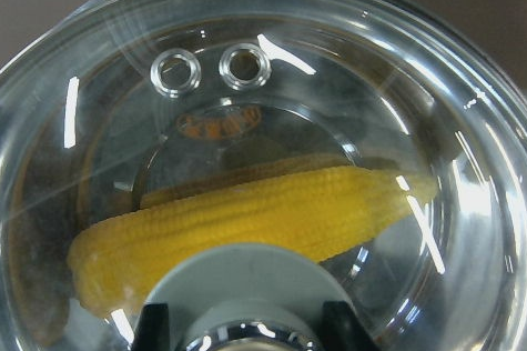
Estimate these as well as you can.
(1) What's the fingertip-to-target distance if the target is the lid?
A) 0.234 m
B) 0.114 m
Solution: B
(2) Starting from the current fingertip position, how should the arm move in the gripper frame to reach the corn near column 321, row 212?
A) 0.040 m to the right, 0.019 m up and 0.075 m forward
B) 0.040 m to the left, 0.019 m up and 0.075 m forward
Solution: A
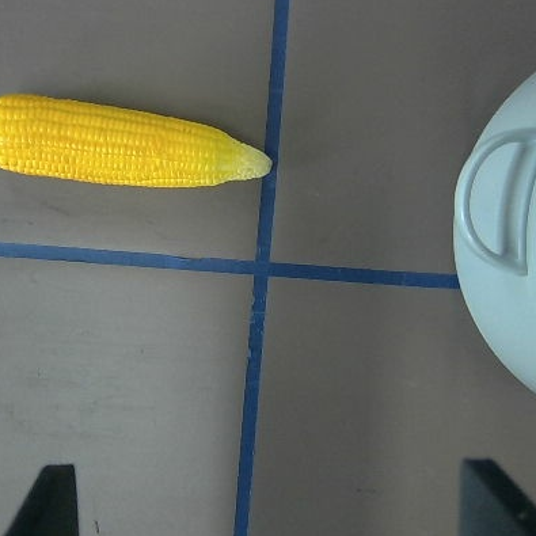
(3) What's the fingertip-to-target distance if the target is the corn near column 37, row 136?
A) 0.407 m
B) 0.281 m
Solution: B
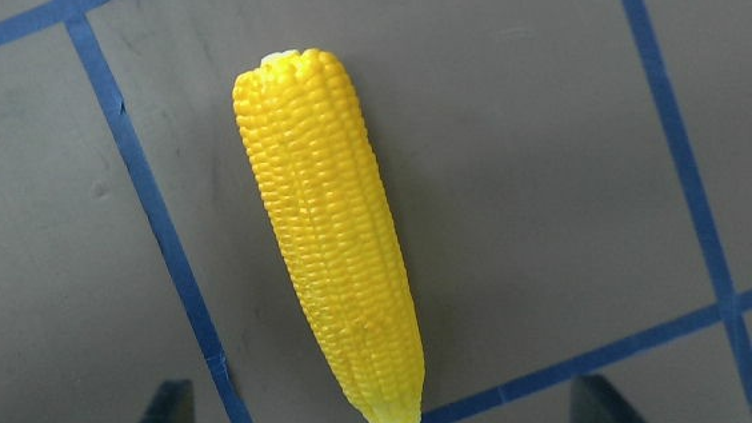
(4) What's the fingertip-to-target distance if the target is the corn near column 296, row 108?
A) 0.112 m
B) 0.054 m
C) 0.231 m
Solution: A
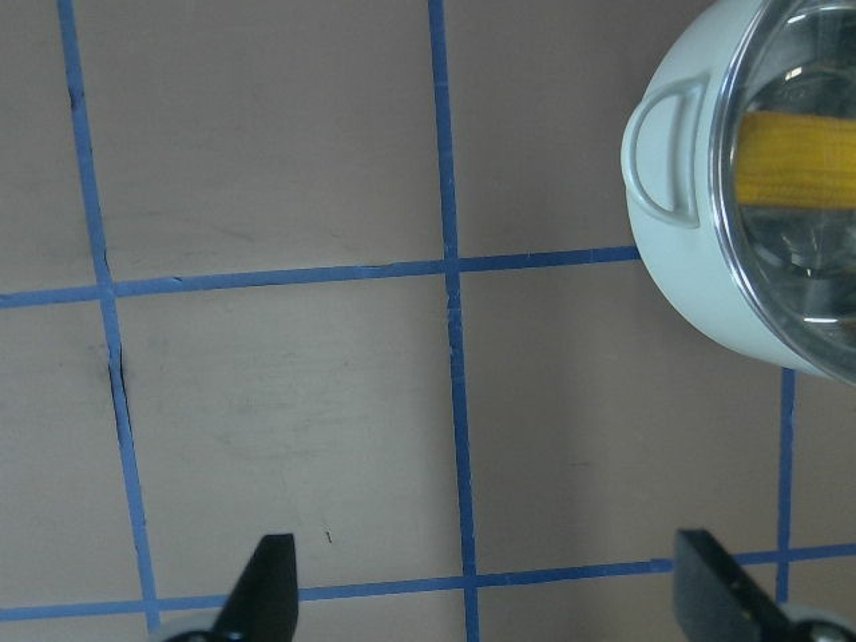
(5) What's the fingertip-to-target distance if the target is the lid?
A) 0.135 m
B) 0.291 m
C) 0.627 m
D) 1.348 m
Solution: B
